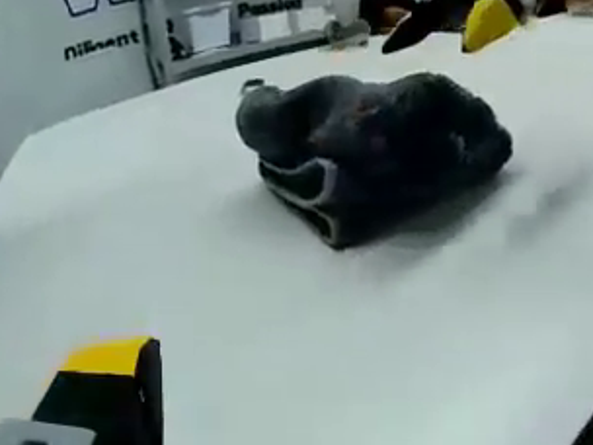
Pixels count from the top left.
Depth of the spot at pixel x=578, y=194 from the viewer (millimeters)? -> 269 millimeters.
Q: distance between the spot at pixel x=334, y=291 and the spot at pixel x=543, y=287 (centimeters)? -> 12.3 centimeters.
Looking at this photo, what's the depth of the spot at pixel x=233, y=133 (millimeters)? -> 563 millimeters.
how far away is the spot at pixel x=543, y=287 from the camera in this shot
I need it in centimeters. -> 20.2 centimeters.
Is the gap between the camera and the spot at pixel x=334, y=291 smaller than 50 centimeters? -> Yep.
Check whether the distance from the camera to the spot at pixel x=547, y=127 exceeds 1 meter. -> Nope.
